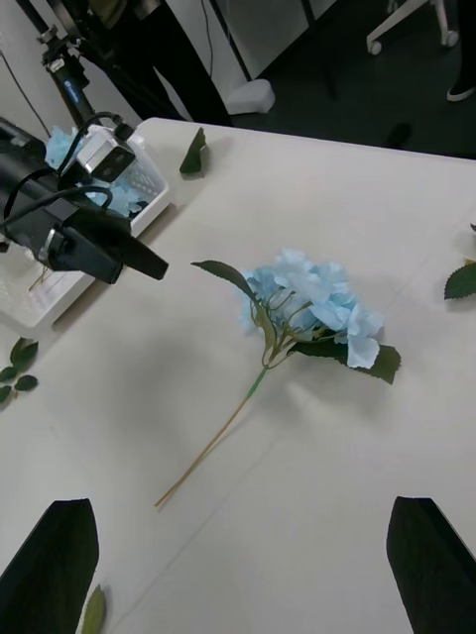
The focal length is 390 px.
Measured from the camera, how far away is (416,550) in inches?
3.45

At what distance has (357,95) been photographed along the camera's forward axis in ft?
6.18

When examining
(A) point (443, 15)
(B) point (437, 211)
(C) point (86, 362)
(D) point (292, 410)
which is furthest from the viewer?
(A) point (443, 15)

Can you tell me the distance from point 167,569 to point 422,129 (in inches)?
68.79

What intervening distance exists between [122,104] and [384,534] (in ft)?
7.72

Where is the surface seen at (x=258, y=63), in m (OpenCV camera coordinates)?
(0.159, -1.603, 2.427)

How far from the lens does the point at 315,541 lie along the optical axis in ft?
0.98

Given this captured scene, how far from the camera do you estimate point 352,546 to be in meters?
0.29

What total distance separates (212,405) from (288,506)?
0.13 m

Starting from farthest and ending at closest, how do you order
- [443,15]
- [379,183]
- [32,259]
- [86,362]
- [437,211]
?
[443,15] > [32,259] > [86,362] > [379,183] > [437,211]

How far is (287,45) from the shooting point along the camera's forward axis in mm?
2459

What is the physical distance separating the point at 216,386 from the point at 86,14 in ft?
3.63

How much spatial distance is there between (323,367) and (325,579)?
6.86 inches

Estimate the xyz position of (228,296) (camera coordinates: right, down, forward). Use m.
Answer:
(-0.006, -0.028, 0.496)

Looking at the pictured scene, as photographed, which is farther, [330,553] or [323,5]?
[323,5]

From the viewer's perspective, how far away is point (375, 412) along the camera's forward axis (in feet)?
1.09

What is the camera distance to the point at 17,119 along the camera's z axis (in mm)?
1867

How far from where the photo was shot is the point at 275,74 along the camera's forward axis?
2.45 meters

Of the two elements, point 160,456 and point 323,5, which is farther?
point 323,5

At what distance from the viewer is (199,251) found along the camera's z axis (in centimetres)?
58.0

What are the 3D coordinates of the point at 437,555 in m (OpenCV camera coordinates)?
(0.043, 0.049, 0.080)

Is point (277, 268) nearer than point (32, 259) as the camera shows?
Yes

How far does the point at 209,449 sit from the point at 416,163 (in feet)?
1.33
